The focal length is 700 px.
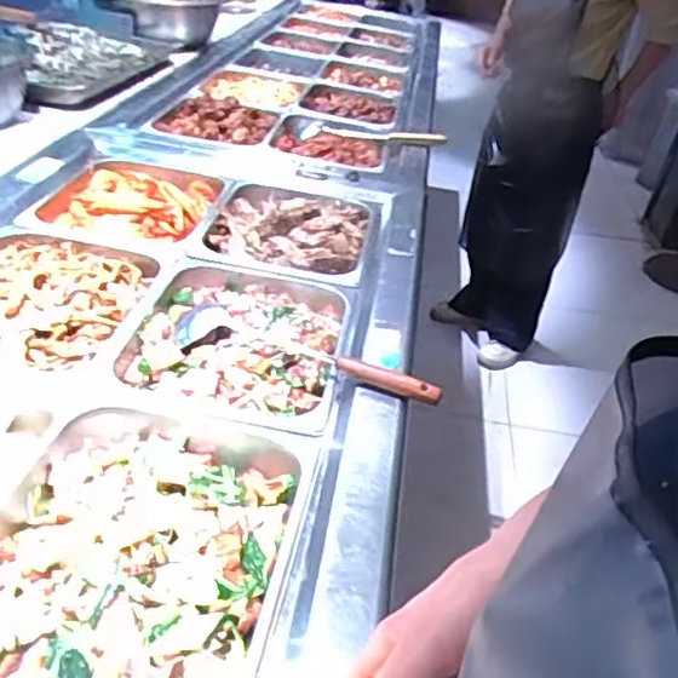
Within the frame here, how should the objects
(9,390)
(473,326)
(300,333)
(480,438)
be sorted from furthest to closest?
(473,326) → (480,438) → (300,333) → (9,390)

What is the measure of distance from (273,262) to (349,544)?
0.54m

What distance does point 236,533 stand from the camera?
63.0cm

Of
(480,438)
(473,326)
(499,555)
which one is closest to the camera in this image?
(499,555)

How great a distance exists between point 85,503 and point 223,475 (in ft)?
0.44

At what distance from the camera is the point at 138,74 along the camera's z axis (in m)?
1.53

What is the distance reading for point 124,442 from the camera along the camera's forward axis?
28.83 inches

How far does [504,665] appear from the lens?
0.676 feet

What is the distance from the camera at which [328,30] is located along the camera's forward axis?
8.692ft

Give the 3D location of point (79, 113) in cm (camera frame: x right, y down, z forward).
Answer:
(-50.3, -43.7, 136.4)

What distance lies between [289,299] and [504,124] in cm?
127.3

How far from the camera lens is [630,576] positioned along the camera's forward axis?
19.1 cm

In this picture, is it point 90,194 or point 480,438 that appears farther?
point 480,438

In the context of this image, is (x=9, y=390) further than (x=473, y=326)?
No

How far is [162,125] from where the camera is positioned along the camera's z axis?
56.09 inches

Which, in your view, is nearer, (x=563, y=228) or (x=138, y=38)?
(x=138, y=38)

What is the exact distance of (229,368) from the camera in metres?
0.82

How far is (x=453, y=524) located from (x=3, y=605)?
1617 mm

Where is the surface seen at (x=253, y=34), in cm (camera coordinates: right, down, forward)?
(-27.9, -99.4, 230.0)

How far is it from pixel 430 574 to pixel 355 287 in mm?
1173

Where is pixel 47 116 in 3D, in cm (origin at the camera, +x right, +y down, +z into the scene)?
(-55.7, -42.5, 134.6)

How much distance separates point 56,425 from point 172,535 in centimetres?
18.9

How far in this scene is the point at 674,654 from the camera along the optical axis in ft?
0.55
